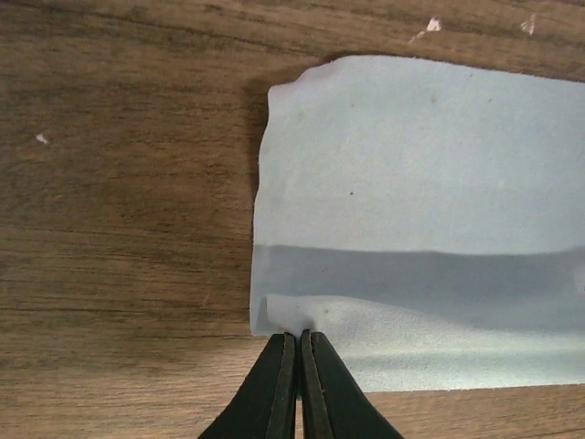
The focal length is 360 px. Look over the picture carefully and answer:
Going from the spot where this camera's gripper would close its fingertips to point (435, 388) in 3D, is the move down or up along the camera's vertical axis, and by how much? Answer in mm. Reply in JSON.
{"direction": "down", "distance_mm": 26}

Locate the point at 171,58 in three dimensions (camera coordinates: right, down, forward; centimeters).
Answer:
(-3.2, -4.2, 9.0)

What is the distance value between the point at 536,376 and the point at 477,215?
2.96 inches

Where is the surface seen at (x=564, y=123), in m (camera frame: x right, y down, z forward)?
(0.093, -0.034, 0.122)

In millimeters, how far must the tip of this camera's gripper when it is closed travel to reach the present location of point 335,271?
29

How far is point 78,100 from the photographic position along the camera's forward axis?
3.44 inches

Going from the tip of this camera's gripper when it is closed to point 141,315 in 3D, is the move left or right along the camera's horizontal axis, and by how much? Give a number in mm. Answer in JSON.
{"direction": "left", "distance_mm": 46}

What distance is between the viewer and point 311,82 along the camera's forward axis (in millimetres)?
97

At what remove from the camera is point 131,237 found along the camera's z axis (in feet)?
0.321

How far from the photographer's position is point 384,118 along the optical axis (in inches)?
4.16

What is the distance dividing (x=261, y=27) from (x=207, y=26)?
1.4 centimetres

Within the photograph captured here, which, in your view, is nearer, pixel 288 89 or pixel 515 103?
pixel 288 89

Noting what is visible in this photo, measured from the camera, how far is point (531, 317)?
0.133 meters

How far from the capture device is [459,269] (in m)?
0.124

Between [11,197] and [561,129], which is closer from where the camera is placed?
[11,197]

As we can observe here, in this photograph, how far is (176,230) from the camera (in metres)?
0.100

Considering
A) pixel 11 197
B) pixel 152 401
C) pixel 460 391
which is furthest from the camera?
pixel 460 391

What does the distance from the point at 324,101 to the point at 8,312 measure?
4.03 inches

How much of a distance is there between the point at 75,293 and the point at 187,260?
1.23 inches

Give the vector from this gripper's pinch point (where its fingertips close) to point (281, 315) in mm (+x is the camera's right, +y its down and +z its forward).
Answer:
(-5, -6, 16)

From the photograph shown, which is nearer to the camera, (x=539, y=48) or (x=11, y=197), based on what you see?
(x=11, y=197)

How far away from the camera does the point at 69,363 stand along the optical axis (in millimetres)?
102

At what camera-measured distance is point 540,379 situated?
0.467 ft

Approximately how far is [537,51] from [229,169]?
4.14 inches

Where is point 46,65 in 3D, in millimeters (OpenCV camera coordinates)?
(-59, -37, 84)

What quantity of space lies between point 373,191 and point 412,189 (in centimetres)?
1.4

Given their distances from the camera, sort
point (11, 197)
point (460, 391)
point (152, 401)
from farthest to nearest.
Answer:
1. point (460, 391)
2. point (152, 401)
3. point (11, 197)
